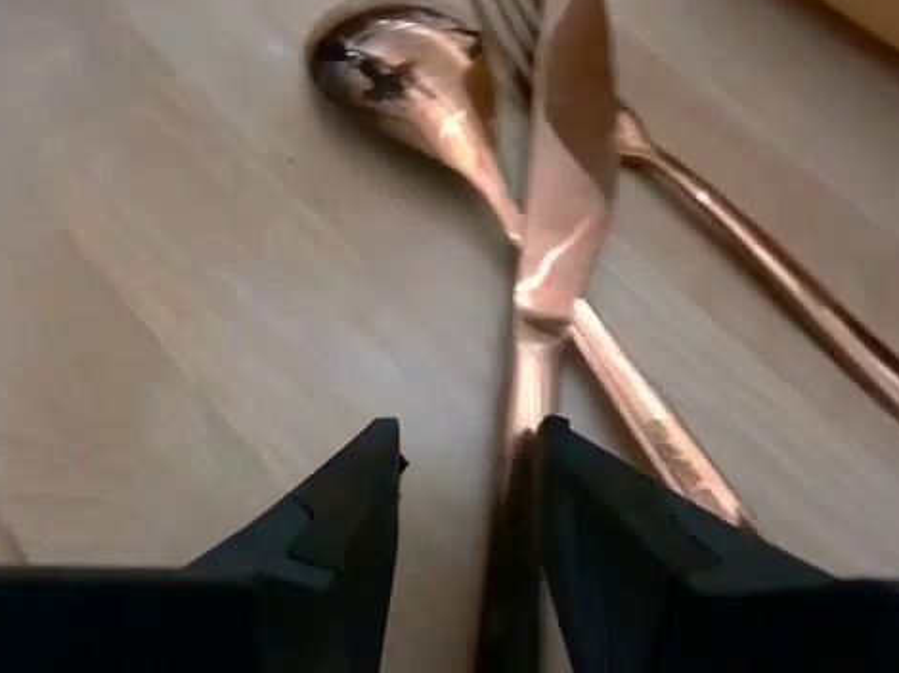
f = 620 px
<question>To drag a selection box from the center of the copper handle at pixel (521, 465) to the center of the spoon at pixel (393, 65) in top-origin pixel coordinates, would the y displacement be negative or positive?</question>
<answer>Negative.</answer>
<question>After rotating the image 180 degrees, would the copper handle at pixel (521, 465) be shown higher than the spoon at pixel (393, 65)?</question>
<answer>Yes.</answer>
